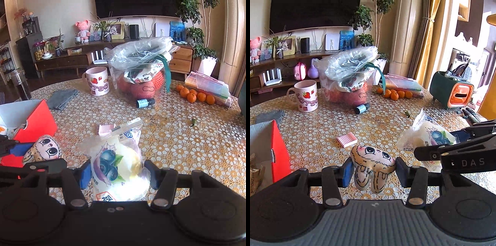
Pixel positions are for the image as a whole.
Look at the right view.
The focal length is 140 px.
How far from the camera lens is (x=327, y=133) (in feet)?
1.260

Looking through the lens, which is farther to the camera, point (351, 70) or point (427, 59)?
point (427, 59)

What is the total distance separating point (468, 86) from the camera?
0.539 meters

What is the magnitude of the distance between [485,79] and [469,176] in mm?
2749

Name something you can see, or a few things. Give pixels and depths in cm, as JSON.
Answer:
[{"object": "small plush rabbit toy", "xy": [374, 167], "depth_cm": 12.7}, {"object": "pink eraser", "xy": [347, 139], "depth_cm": 36.8}, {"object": "pink mug", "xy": [306, 98], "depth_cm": 42.6}, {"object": "small dark bottle", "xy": [362, 108], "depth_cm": 47.1}, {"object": "red box", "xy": [279, 149], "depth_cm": 21.6}, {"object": "green-orange desk organiser", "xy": [452, 91], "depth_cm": 51.1}]

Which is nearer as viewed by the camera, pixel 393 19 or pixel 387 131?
pixel 387 131

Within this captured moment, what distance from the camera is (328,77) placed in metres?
0.424

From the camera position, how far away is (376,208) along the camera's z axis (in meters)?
0.055

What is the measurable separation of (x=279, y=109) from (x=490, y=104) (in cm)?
111.6

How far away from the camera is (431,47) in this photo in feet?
4.823

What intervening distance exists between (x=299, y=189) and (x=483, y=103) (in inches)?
39.71

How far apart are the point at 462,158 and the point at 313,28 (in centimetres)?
201.7

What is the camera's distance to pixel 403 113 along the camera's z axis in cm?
51.5

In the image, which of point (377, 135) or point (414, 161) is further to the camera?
point (377, 135)

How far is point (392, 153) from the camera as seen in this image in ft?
1.145

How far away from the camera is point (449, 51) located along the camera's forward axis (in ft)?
4.760

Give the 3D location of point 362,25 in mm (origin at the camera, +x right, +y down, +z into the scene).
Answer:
(-130, -1194, 1445)

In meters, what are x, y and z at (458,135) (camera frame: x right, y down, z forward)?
(0.135, 0.018, 0.196)
